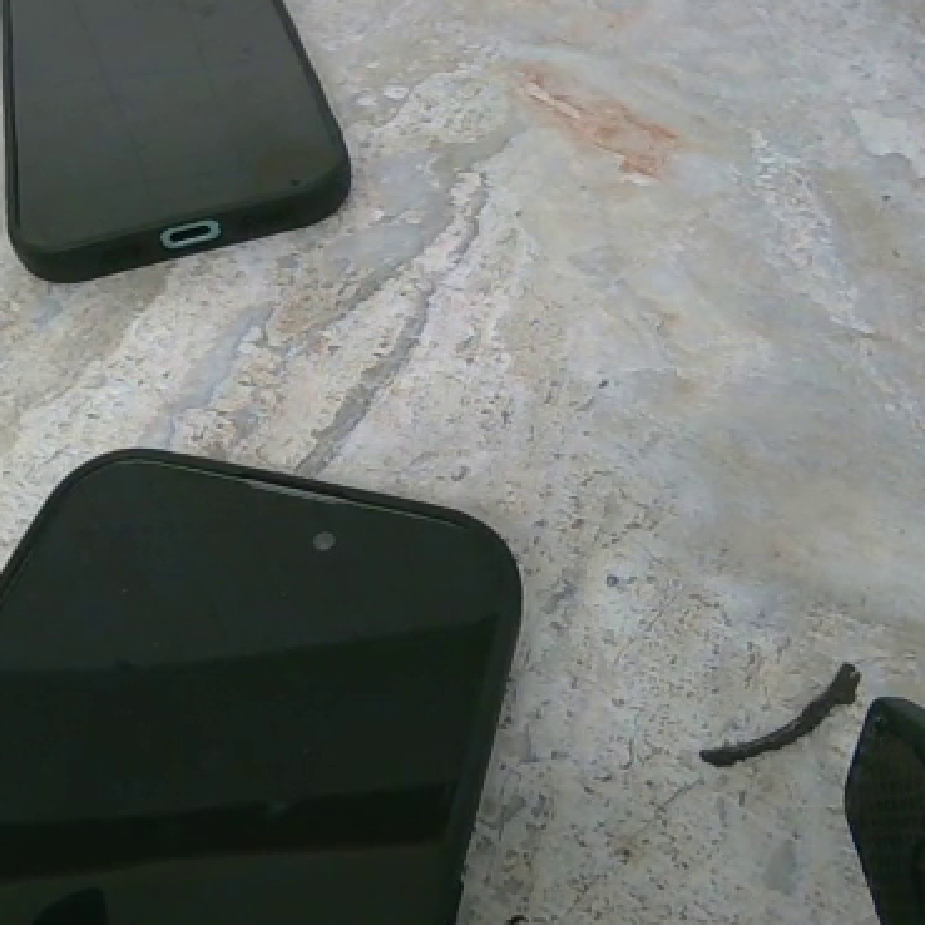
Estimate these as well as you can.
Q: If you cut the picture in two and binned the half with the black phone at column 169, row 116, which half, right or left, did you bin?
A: left
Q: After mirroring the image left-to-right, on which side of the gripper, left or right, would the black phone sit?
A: right
